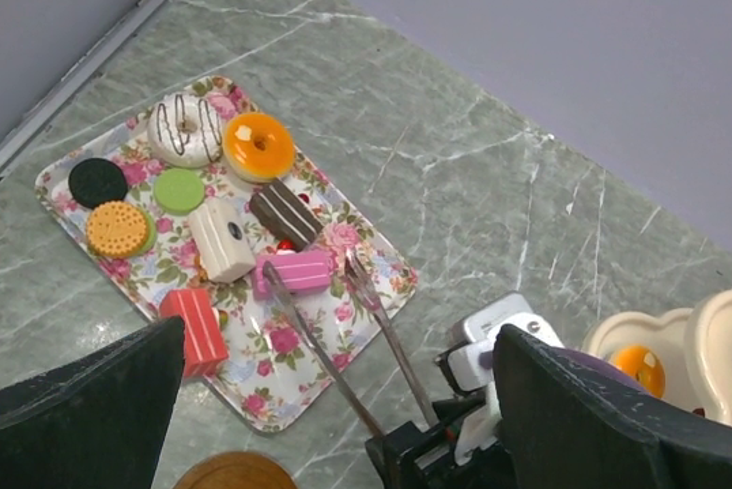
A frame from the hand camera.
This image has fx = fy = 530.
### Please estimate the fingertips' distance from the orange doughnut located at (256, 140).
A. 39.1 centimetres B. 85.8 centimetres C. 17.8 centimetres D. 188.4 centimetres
A

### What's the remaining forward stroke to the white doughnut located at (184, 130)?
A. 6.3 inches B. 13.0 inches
B

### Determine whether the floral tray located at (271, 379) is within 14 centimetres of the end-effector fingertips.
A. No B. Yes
A

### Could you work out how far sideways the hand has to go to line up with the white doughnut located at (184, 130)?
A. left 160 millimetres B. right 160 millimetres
A

